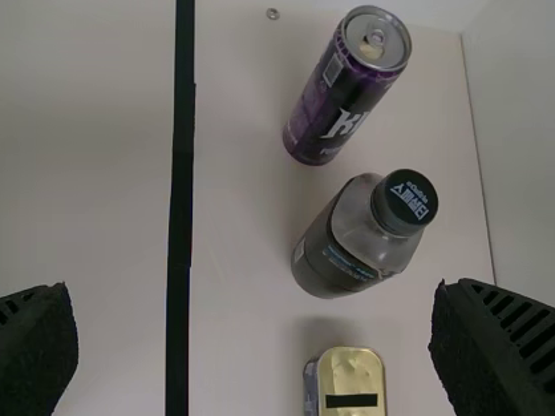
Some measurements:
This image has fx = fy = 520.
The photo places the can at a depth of 398 millimetres.
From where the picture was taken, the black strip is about 452 millimetres away.
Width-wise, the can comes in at 54 millimetres.
